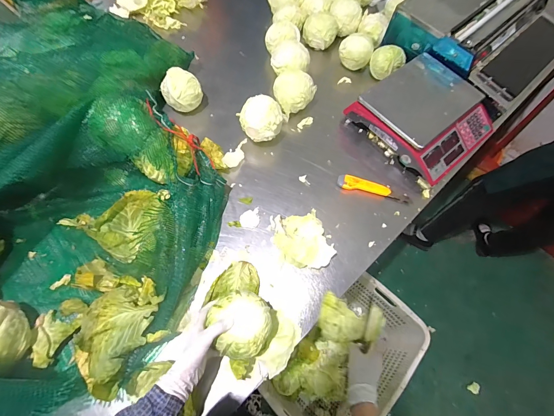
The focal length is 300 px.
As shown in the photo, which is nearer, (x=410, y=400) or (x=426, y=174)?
(x=426, y=174)

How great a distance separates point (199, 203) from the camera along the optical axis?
0.670 m

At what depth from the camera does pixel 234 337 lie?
1.710 ft

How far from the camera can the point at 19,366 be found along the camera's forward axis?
556 millimetres

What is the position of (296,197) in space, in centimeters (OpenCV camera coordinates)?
(5.1, -2.7, 78.8)

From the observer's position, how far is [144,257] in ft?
2.040

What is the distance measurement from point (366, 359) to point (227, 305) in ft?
0.930

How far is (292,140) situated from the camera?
2.850 feet

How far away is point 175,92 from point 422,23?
754mm

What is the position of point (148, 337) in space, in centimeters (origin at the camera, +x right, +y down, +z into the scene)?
(-24.0, 24.1, 55.5)

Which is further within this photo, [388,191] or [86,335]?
[388,191]

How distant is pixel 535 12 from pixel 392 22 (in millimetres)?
520

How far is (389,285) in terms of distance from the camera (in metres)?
1.600

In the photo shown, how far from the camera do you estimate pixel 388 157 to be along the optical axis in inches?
34.23

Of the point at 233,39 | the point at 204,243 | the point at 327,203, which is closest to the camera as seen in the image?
the point at 204,243

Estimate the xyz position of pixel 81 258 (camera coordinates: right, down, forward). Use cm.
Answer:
(-45.6, 11.7, 69.1)

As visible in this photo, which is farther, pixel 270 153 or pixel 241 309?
pixel 270 153

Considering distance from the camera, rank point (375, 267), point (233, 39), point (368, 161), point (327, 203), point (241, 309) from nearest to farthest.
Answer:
1. point (241, 309)
2. point (327, 203)
3. point (368, 161)
4. point (233, 39)
5. point (375, 267)

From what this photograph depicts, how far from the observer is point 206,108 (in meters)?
0.902

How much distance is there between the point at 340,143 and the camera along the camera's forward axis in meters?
0.874

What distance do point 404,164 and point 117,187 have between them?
77.6cm

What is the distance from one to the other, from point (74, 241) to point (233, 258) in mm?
382

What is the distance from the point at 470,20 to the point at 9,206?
1.338 m
